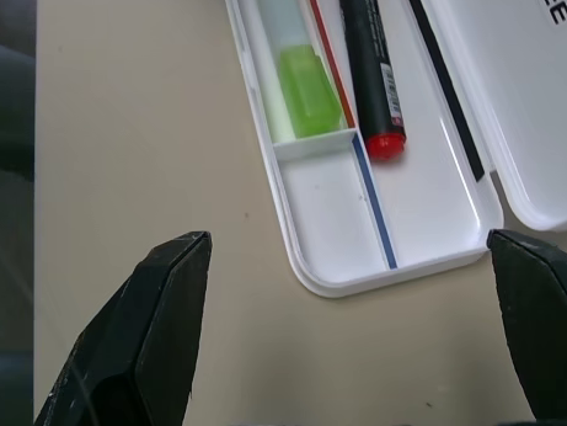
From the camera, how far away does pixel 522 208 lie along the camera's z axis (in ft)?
0.609

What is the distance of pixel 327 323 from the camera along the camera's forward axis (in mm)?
191

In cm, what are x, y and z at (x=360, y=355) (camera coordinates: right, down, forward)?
(3.0, 5.5, 18.7)

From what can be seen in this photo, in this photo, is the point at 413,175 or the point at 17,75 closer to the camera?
the point at 413,175

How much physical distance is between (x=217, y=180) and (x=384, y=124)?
0.242 feet

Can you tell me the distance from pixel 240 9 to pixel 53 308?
0.512ft

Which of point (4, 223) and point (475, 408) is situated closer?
point (475, 408)

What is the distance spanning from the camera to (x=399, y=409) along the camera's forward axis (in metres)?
0.180

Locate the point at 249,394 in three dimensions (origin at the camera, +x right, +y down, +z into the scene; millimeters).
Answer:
(-13, 68, 182)

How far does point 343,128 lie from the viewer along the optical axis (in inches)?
8.30

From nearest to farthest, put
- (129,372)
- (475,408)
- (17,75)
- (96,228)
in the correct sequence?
(129,372)
(475,408)
(96,228)
(17,75)

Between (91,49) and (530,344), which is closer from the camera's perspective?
(530,344)

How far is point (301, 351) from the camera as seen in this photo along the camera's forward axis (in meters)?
0.187

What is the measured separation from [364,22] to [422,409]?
16.5 centimetres

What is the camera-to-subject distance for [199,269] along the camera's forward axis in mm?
118

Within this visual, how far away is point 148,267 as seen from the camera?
0.102 m

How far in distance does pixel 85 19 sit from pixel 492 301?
222mm

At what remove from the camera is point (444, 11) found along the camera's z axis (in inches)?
8.68

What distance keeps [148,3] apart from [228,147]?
8.5cm

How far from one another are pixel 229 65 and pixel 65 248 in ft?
0.349

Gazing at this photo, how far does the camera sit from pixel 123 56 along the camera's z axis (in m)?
0.227

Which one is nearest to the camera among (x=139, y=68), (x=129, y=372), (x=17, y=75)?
(x=129, y=372)

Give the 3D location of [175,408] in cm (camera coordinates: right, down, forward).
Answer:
(-2.2, 3.9, 9.8)
